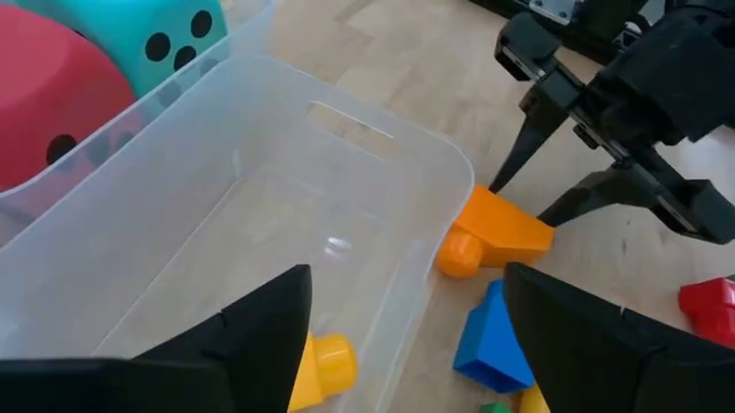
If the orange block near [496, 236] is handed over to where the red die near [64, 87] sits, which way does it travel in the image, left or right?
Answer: Left.
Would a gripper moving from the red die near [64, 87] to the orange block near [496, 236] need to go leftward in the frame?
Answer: No.
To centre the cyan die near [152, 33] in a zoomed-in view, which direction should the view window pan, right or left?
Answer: Left.
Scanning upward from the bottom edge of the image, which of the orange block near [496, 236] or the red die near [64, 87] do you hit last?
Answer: The red die.
